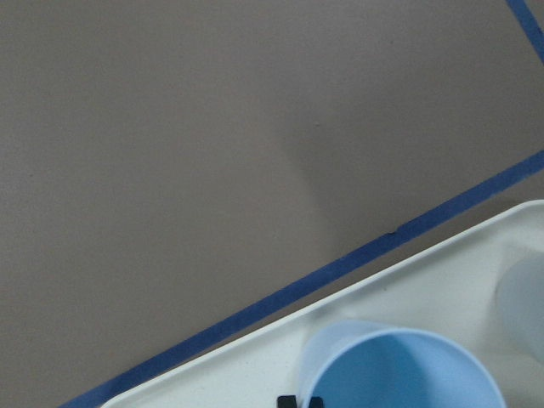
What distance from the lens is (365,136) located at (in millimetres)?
235

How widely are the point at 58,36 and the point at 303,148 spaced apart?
0.168 metres

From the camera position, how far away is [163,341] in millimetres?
226

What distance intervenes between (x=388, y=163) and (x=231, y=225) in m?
0.099

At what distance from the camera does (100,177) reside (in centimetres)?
23.6

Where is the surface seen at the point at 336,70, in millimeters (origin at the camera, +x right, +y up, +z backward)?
(39, 82, -239)

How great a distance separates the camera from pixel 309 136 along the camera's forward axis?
0.236 m

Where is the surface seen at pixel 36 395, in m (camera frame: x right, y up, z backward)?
(-0.135, -0.108, -0.224)

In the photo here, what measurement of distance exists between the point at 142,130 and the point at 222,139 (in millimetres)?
49

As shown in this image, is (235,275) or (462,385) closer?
(462,385)

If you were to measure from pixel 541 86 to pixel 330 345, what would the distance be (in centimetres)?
19.8

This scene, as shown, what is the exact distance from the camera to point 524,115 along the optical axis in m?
0.234

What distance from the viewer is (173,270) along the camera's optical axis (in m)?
0.229

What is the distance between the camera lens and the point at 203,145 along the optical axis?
23.7 centimetres

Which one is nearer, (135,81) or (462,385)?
(462,385)

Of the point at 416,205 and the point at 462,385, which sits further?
the point at 416,205

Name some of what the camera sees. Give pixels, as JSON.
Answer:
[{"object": "blue cup", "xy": [399, 373]}]

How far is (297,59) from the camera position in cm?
24.1
